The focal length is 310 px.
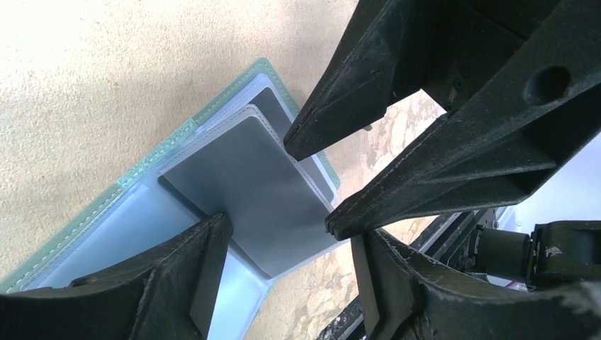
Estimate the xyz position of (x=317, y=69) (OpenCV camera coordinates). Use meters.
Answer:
(0.009, -0.069, 0.207)

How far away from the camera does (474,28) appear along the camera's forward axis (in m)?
0.116

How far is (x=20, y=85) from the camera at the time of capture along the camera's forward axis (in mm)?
105

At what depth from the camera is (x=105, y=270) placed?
81mm

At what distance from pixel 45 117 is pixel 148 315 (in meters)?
0.086

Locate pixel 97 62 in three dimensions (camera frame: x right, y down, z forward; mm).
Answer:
(-82, -43, 120)

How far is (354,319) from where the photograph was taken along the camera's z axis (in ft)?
0.827

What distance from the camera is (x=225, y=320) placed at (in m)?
0.164

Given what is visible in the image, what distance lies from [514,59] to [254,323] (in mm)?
177

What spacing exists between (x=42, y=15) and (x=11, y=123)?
4.0 centimetres

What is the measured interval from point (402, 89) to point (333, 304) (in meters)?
0.165

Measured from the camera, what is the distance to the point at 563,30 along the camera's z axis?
0.070 meters

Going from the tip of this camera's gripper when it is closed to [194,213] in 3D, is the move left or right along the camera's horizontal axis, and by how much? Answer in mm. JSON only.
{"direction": "left", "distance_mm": 44}

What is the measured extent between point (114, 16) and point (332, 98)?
0.095m

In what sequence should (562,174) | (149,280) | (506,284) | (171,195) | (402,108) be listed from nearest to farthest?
(149,280) < (171,195) < (402,108) < (506,284) < (562,174)

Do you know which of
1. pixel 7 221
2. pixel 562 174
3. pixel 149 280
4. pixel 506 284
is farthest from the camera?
pixel 562 174

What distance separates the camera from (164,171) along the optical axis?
0.130 metres

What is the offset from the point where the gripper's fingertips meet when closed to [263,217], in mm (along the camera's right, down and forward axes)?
(-13, -2, 3)

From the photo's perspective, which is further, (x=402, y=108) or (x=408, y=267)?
(x=402, y=108)

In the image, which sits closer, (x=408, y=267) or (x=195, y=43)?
(x=408, y=267)

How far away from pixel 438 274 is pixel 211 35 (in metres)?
0.145

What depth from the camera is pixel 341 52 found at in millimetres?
122

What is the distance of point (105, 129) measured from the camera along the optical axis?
0.403 ft

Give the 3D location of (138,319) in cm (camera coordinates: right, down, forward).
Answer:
(-3.7, 3.3, 6.8)

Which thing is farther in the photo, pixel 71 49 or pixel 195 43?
pixel 195 43

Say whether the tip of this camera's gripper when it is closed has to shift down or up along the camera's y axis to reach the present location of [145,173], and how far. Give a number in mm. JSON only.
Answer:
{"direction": "up", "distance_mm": 24}

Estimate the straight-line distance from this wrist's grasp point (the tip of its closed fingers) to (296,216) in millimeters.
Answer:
5
